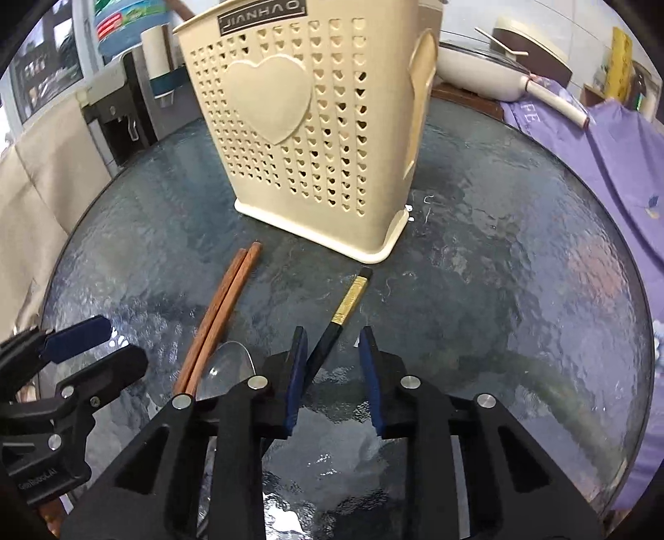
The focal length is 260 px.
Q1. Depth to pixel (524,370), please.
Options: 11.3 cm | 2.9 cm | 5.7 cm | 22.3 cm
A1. 11.3 cm

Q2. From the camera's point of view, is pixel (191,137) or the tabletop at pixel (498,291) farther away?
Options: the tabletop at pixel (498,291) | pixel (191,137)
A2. pixel (191,137)

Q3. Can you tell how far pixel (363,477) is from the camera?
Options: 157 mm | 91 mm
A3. 91 mm

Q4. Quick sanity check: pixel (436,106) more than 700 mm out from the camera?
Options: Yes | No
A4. No

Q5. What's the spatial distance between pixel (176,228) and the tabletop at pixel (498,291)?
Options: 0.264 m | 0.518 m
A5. 0.264 m

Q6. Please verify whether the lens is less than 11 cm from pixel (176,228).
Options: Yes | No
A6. No

